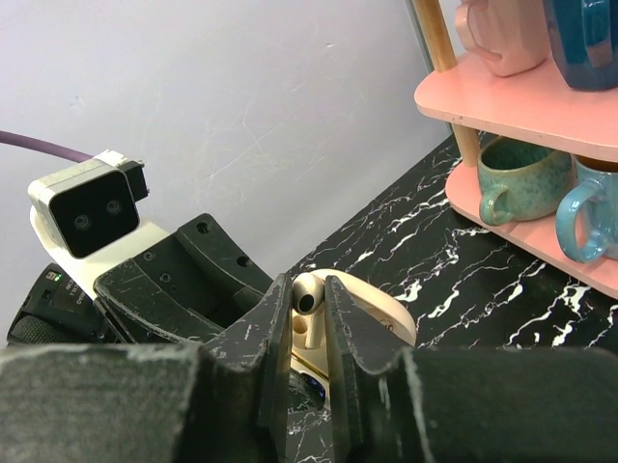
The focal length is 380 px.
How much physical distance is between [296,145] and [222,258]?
0.51 metres

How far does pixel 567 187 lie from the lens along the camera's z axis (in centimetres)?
43.8

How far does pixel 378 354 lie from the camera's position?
0.07 metres

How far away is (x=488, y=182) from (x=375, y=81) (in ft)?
1.16

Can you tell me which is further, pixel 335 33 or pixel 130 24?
pixel 335 33

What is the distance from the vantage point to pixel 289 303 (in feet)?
0.38

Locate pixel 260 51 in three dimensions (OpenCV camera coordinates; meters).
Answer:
(-0.084, -0.295, 0.603)

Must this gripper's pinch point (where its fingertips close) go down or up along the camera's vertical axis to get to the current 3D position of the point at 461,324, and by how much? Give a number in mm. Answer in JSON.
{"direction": "down", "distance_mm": 87}

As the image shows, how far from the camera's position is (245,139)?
63.7cm

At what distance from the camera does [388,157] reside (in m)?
0.78

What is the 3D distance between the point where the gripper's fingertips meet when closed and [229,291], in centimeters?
7.4

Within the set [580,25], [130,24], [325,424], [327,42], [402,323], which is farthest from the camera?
[327,42]

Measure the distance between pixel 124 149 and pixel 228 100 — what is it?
17.7 cm

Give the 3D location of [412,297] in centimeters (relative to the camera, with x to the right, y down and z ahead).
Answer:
(13.6, 8.4, 51.4)

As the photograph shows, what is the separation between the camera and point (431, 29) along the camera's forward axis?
0.50 meters

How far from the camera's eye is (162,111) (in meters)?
0.57

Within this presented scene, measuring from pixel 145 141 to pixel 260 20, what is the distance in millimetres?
260

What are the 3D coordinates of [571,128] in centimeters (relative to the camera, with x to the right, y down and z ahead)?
(21.5, -8.9, 31.1)

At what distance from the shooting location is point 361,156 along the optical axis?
2.459 feet

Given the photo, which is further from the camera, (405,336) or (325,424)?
(325,424)

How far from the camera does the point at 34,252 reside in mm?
550

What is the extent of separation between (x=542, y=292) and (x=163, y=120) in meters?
0.56

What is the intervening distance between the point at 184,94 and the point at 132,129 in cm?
9.5

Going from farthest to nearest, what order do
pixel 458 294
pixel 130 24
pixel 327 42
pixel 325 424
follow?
pixel 327 42 > pixel 130 24 > pixel 458 294 > pixel 325 424

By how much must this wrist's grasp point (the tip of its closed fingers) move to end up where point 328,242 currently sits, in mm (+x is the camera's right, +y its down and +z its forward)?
(31, -6, 554)

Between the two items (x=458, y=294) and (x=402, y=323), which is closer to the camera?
(x=402, y=323)

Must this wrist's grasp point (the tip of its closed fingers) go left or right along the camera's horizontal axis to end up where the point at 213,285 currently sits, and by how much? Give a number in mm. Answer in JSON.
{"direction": "left", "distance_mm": 54}
